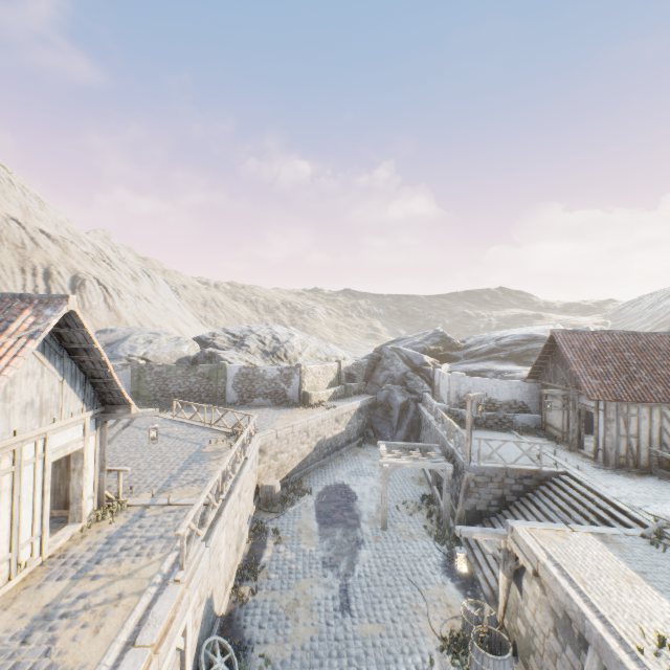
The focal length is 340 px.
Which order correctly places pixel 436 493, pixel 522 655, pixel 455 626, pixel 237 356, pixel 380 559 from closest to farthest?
pixel 522 655 < pixel 455 626 < pixel 380 559 < pixel 436 493 < pixel 237 356

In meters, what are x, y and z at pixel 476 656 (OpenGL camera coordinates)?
(3.47, -7.87, -8.19)

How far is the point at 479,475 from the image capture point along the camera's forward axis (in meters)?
14.4

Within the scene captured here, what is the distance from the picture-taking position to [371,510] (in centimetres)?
1681

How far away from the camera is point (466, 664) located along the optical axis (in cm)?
878

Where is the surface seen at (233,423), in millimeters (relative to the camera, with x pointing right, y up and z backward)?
(-5701, -4992, -18906)

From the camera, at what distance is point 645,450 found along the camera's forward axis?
1427 centimetres

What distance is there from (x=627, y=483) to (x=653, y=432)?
119 inches

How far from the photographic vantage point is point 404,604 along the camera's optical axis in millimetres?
10891

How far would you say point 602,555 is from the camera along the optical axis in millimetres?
8516

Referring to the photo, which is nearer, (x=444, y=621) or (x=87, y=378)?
(x=87, y=378)

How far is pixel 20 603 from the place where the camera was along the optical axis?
6504 mm

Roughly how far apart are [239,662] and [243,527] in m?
5.24

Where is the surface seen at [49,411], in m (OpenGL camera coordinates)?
(-6.57, -1.77, -7.71)

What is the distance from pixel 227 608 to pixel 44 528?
6024 millimetres

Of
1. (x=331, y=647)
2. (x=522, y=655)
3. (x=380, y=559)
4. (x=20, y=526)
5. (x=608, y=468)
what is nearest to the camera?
(x=20, y=526)

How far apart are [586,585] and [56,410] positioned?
41.8ft

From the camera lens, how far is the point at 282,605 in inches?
422

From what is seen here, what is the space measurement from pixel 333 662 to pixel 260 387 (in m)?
18.4

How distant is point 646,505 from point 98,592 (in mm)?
15865

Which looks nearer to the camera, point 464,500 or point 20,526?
point 20,526

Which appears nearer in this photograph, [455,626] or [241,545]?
[455,626]

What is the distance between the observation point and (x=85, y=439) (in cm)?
907
